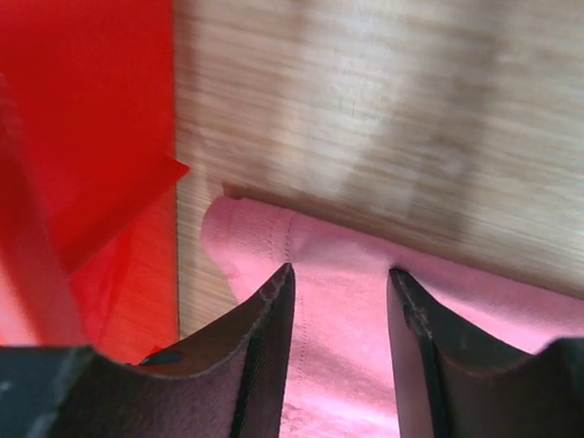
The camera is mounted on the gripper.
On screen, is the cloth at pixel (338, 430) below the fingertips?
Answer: yes
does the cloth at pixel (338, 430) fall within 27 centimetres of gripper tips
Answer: yes
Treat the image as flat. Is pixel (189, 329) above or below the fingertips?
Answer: below
